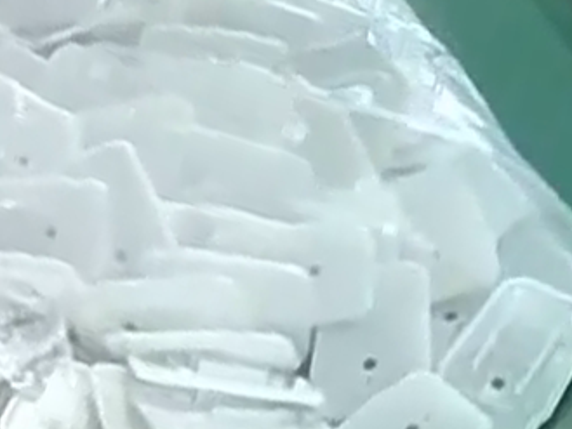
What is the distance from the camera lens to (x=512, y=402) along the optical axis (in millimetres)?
456

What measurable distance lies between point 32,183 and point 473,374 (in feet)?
0.62

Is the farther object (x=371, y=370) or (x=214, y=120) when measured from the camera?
(x=214, y=120)

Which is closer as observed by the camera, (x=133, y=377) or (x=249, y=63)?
(x=133, y=377)

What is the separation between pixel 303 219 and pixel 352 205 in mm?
20

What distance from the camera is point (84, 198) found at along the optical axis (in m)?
0.51

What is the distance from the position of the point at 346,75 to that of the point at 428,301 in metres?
0.10

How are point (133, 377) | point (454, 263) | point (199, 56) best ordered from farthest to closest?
point (199, 56)
point (454, 263)
point (133, 377)

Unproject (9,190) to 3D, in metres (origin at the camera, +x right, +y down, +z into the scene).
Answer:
(-0.106, -0.009, 0.507)

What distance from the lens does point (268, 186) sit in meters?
0.52

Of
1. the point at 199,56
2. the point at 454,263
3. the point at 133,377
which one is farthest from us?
the point at 199,56

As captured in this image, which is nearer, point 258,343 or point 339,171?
point 258,343

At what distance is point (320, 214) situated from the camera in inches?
20.28

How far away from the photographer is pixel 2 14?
610mm

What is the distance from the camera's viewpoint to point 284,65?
542 millimetres

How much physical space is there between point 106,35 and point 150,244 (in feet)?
0.42

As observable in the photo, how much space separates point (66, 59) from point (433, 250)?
0.19 m

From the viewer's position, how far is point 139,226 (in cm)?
50.5

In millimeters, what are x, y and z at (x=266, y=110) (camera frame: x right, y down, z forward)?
(-8, -43, 531)

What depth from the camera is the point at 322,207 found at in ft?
1.69

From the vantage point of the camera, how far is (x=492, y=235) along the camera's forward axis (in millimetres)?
496

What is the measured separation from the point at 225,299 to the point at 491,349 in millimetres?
100

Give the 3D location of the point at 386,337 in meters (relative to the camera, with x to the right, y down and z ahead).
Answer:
(0.038, 0.046, 0.481)
